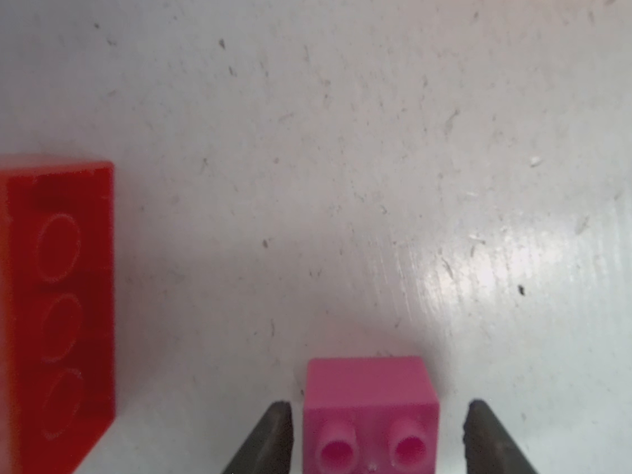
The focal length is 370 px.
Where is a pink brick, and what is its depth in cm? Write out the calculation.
Location: (369, 398)
Edge pixels: (303, 432), (437, 432)
Apparent size = 437 - 303 = 134 px
True size ≈ 3.0 cm
Depth = focal length × true size / apparent size = 370 × 3.0 / 134 = 8.3 cm
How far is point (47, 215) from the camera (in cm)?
7.2
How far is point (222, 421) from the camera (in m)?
0.101
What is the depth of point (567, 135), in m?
0.099
